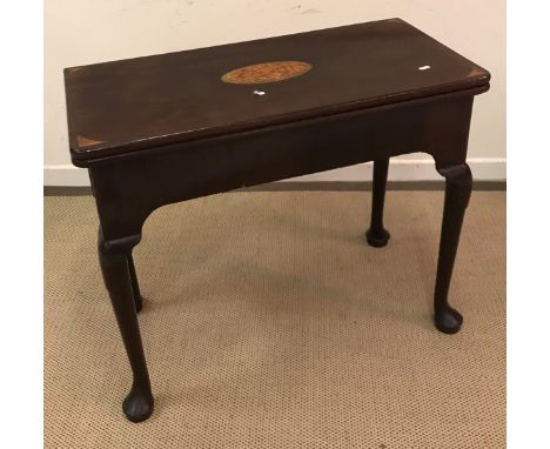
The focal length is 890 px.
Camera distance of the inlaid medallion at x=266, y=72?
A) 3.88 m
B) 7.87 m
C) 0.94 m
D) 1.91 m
D

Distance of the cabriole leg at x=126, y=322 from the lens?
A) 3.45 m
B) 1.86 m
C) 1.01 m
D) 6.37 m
B

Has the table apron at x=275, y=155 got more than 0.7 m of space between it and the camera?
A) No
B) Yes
B

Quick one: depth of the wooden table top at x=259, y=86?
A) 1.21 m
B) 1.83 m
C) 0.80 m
B

